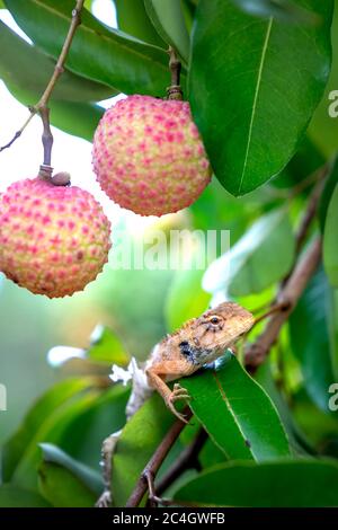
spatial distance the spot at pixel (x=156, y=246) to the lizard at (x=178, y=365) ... 19.0 cm
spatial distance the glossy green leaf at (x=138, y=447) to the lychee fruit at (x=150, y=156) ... 9.5 cm
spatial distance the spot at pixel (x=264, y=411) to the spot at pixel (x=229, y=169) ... 6.2 cm
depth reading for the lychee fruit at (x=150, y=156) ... 32.6 cm
